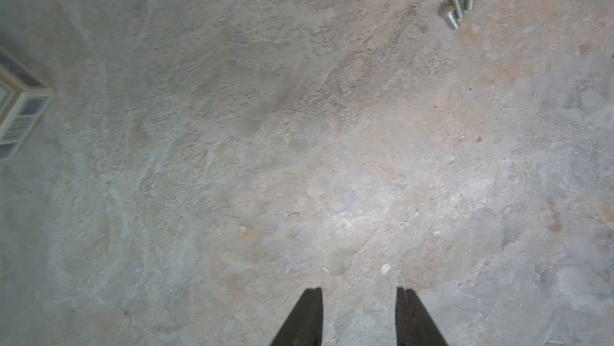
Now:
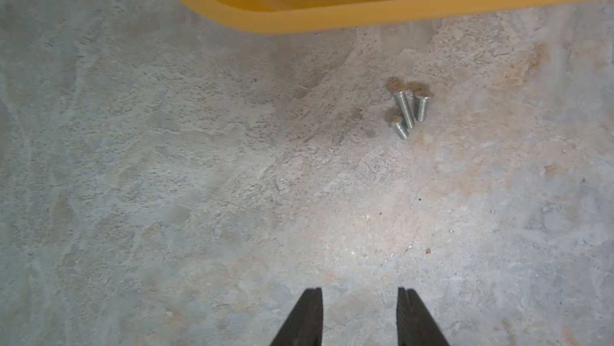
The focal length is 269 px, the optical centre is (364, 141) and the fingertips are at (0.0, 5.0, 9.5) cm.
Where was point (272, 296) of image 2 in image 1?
[338, 200]
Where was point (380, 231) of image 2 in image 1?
[436, 124]
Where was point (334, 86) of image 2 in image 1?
out of view
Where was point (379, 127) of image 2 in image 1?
[431, 22]
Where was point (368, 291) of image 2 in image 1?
[427, 185]
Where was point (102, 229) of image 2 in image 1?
[177, 150]
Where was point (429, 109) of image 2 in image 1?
[476, 0]
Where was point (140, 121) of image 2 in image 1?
[210, 36]
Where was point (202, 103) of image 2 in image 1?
[268, 13]
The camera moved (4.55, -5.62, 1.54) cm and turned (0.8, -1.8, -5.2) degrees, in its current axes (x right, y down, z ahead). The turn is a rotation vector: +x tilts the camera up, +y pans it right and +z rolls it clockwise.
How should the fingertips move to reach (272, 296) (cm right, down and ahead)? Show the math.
Same point in image 1: (338, 200)
Lens distortion: small
Without the rotation = (338, 200) rotated by (-0.8, 1.8, 5.2) degrees = (341, 202)
Disparity in y = 202 - 296 = -94 px
Pixels from centre = 202 - 141 = 61 px
Depth = (focal length * move down - pixels from centre * move ahead) / disparity = (269 * (-5.62) - 61 * 1.54) / (-94) = (-1511.78 - 93.94) / (-94) = -1605.72 / (-94) = 17.1 cm
Right of the camera: about -5.8 cm
Down from the camera: about 9.2 cm
From the fingertips = (right, down, depth) - fingertips = (-5.8, 9.2, 17.1) - (0.0, 5.0, 9.5) = (-5.8, 4.2, 7.6) cm
Would the fingertips close on that exact spot? no
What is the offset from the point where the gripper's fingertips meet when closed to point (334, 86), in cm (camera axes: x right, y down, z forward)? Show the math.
Same point in image 1: out of view, so can't triangulate
Depth by eye: about 15.0 cm
Right of the camera: about -1.7 cm
Down from the camera: about -2.9 cm
From the fingertips = (right, down, depth) - fingertips = (-1.7, -2.9, 15.0) - (0.0, 5.0, 9.5) = (-1.7, -7.9, 5.5) cm
Would the fingertips close on that exact spot? no
